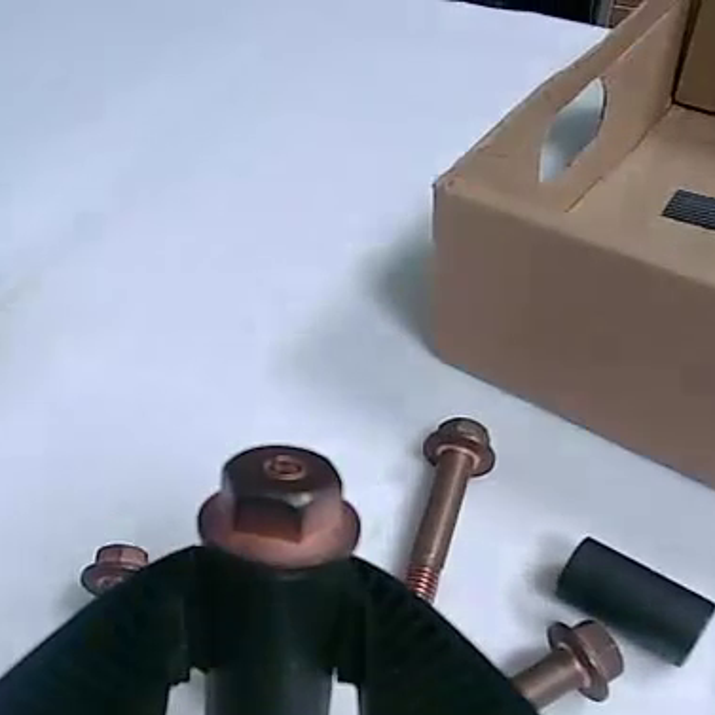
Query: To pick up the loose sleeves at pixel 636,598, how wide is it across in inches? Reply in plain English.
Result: Something like 0.6 inches.
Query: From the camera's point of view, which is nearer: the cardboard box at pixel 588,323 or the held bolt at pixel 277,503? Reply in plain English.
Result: Closer: the held bolt
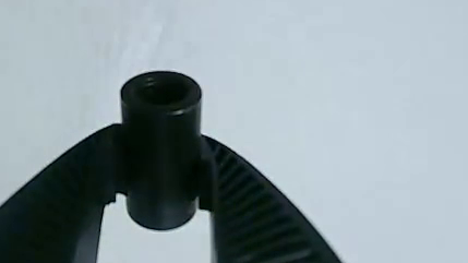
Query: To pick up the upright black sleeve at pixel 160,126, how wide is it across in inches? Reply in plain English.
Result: Something like 0.8 inches.
